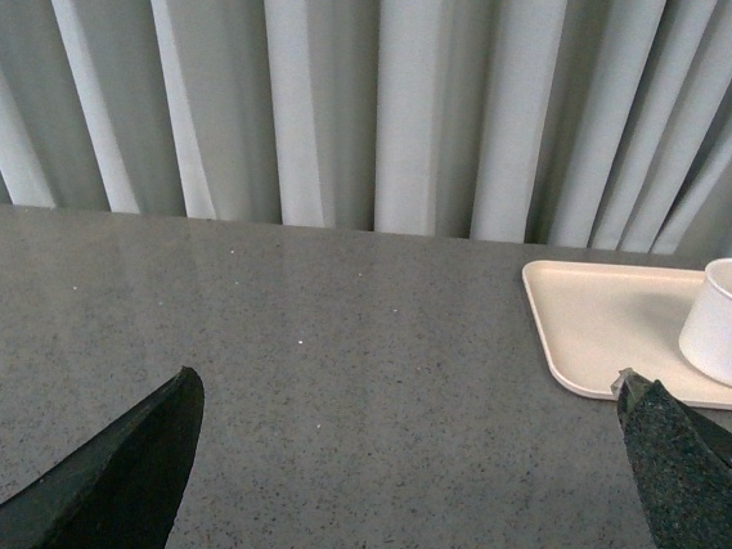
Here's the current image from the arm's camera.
Q1. Who is nearer to the camera, the point at column 490, row 387 or the point at column 659, row 430?
A1. the point at column 659, row 430

Q2. Where along the depth axis is the point at column 486, row 37, counting from the camera?
A2. roughly 57.8 cm

Q3. Is it more than 40 cm from the camera to the point at column 471, row 59? Yes or no?
A3. yes

Q4. is the camera less than 100 cm away from the point at column 366, row 80
Yes or no?
A4. yes

Q5. Estimate how far from the lens the point at column 295, row 142 is.
A5. roughly 63.9 cm

Q6. From the camera, how far is the point at column 31, row 73?
A6. roughly 65.7 cm

